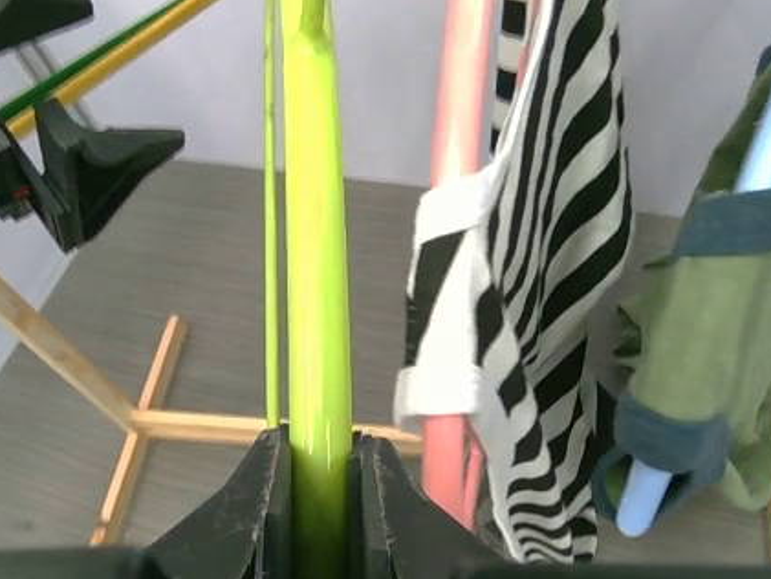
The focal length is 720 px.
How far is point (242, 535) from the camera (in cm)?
8.9
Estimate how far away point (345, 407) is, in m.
0.134
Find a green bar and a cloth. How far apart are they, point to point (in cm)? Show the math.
Green bar: at (315, 292), depth ≈ 13.6 cm
Cloth: at (731, 321), depth ≈ 19.5 cm
Gap across the image ≈ 11.1 cm
Depth gap = 19.5 - 13.6 = 5.9 cm
Straight-line distance = √(gap across the image² + depth gap²) = √(11.1² + 5.9²) = 12.6 cm
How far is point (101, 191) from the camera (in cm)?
33.2
